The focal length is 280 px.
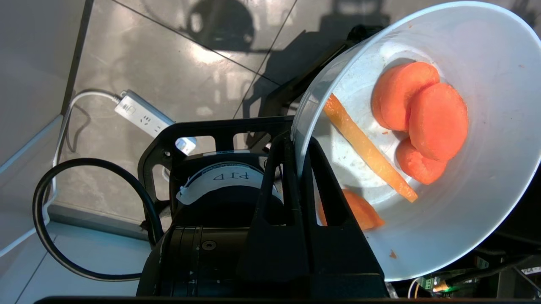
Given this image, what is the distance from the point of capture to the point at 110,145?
71.6cm

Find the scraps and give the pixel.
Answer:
[422, 118]

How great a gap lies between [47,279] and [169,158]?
668 mm

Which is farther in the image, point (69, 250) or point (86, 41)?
point (69, 250)

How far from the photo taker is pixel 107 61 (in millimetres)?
608

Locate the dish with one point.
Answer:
(486, 211)

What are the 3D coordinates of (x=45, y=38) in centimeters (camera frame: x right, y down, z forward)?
(-32.1, -17.3, 40.0)

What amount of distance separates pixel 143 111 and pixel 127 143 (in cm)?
12.4

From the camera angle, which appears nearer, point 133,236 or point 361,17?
point 361,17

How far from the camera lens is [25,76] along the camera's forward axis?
383 millimetres

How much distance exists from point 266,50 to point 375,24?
27.0cm

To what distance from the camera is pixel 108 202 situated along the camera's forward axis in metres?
0.81

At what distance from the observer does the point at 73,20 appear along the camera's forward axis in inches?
18.46

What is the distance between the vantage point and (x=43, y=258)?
2.245ft

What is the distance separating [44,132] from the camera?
1.691ft

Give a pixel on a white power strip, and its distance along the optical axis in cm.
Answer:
(147, 118), 66.4 cm

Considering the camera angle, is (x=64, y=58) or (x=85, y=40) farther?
(x=85, y=40)

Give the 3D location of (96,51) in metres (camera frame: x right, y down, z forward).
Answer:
(-0.368, -0.229, 0.595)

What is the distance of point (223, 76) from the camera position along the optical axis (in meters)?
0.67

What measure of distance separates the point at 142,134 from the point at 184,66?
0.695 feet
